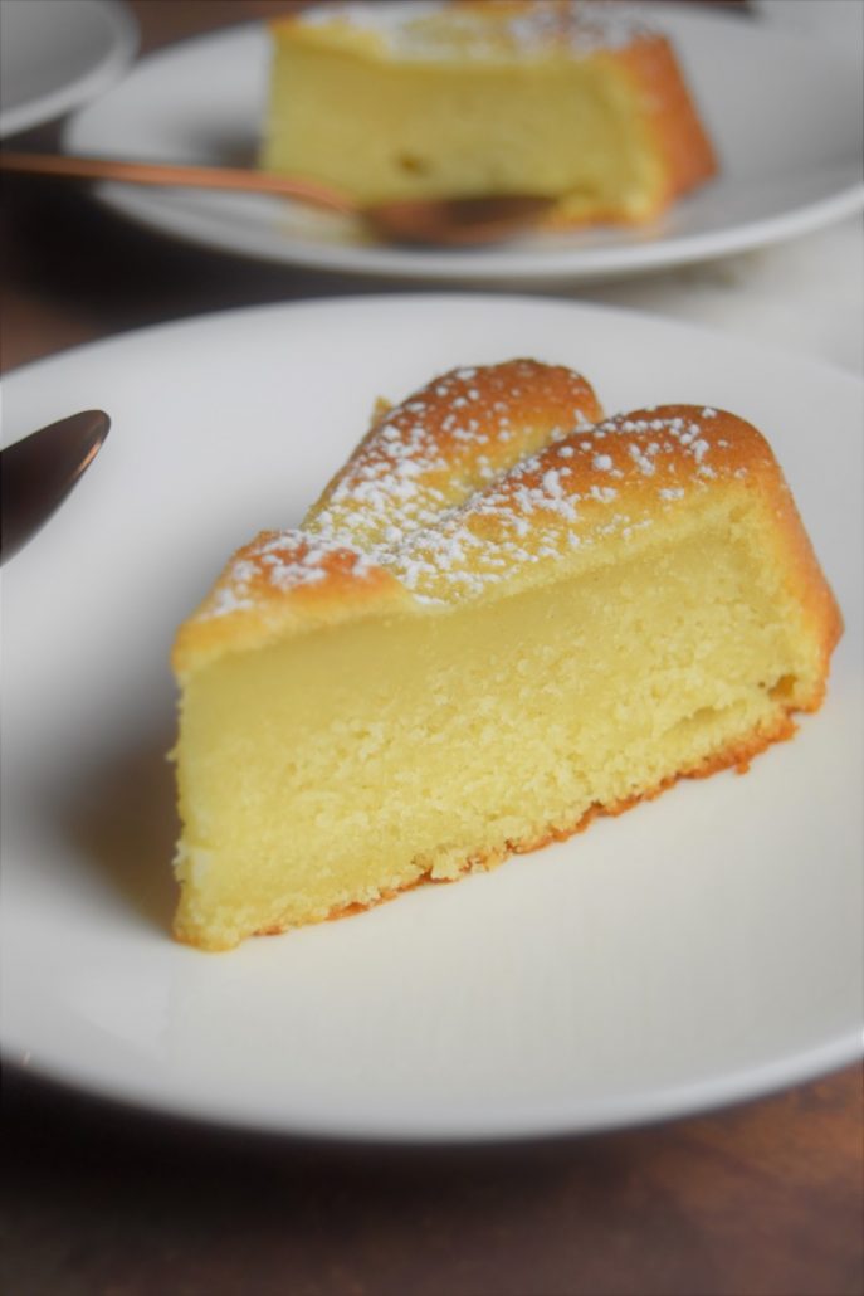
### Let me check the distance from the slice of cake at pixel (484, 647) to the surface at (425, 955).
It's about 1.9 inches.

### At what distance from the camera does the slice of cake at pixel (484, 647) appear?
I'd say 14.5 inches.

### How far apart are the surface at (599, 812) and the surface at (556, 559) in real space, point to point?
Looks like 1.5 inches.

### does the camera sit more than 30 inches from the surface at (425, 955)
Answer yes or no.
no

